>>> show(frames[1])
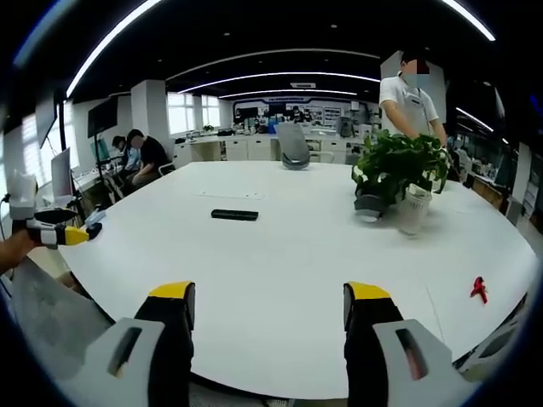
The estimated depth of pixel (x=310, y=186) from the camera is 745 millimeters.
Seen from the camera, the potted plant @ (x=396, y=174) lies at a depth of 452 millimeters.
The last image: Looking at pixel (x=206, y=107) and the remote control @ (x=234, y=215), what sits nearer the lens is the remote control @ (x=234, y=215).
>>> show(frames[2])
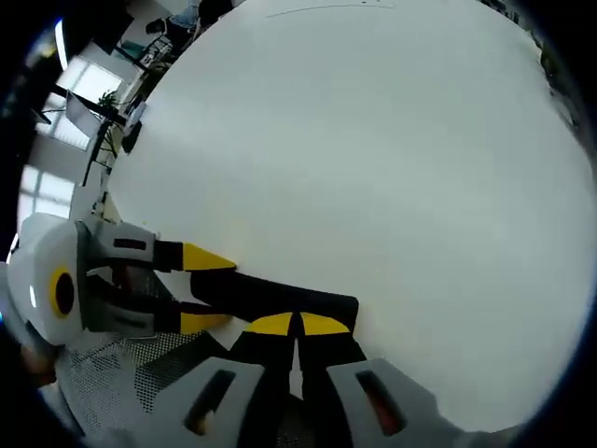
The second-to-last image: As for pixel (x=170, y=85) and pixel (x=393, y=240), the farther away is pixel (x=170, y=85).
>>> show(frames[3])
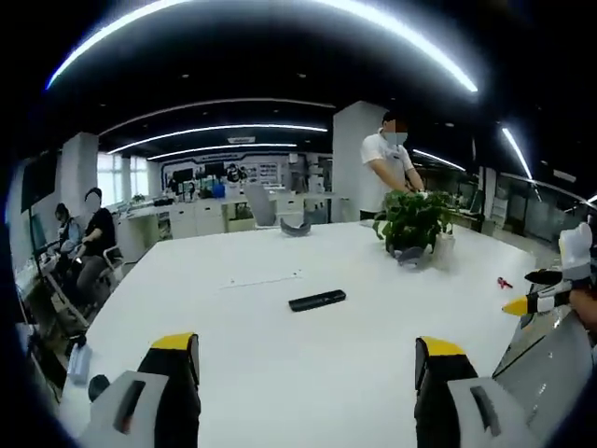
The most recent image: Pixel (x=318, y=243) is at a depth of 913 millimeters.
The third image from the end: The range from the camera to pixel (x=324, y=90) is 4495 millimeters.
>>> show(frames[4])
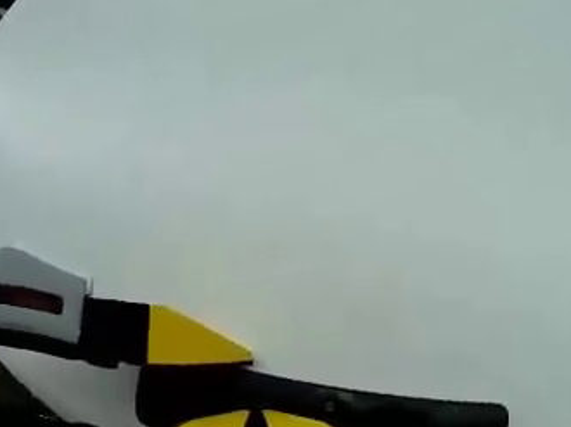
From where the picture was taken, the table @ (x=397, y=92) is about 167 millimeters away.
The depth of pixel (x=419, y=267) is 136 millimeters.
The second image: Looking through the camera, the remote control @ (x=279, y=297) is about 128 millimeters away.
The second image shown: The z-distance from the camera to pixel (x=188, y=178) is 208 millimeters.
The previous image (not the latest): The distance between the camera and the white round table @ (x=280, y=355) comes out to 317 millimeters.
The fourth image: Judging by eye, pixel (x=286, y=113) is 180 millimeters from the camera.
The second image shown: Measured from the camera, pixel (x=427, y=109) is 119 millimeters away.
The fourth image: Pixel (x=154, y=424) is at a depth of 126 millimeters.
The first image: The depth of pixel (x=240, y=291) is 294 millimeters.
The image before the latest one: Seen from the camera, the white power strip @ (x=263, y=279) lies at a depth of 592 millimeters.
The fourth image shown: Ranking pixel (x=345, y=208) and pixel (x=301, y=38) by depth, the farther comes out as pixel (x=301, y=38).
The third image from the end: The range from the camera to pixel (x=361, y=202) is 131 millimeters.
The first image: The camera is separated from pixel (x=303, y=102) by 4799 millimeters.
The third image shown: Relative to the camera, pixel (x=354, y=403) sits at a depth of 211 millimeters.
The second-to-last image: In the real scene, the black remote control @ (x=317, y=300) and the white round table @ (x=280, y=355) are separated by 188 millimeters, point to point.
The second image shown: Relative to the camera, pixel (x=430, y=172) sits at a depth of 114 millimeters.
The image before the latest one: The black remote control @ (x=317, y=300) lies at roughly 479 millimeters from the camera.
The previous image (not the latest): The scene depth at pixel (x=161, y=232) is 2649 millimeters.
